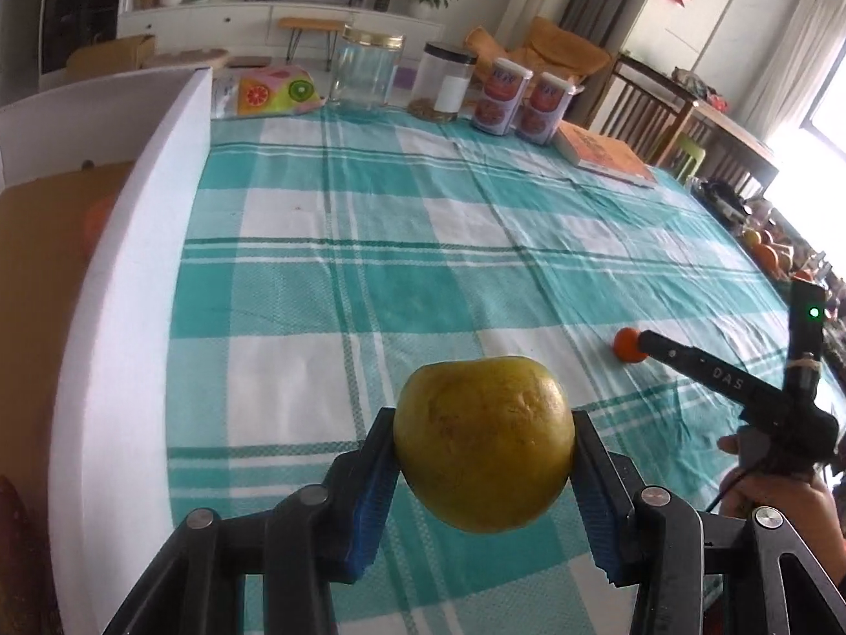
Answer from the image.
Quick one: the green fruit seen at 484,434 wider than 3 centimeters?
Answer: yes
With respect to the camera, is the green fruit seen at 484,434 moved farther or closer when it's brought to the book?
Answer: farther
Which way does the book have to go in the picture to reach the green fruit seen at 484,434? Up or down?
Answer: down
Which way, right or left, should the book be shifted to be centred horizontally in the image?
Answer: left
